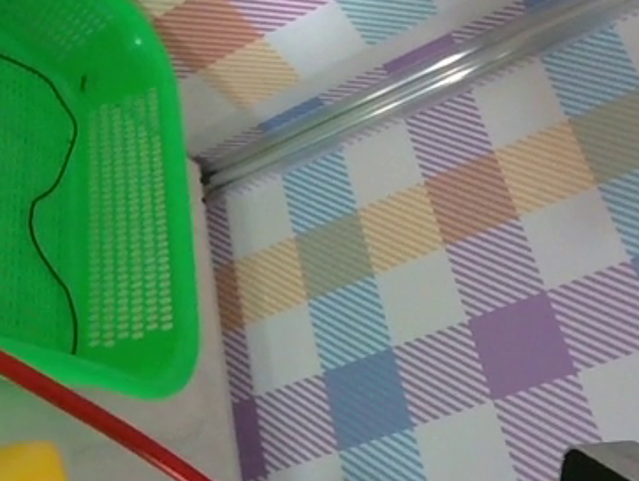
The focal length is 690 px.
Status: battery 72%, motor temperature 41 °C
Prompt: So how far away from us is the spot at pixel (314, 460) in this picture? Reply in plain English.
Response: That's 75.3 centimeters.

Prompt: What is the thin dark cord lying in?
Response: The green basket

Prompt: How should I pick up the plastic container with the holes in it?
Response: Grip it gently by the rim and keep it level so nothing inside slides out.

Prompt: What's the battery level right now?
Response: 72%

Prompt: Tell me how far into the scene the green basket at (159, 207) sits, measured from the camera. Reply in plain English.
Response: Its depth is about 59.2 centimeters.

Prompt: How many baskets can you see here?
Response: There is one basket.

Prompt: Checking: how far is the spot at pixel (249, 143) from my camera right now? Reply in plain English.
Response: Estimated at 89.1 centimeters.

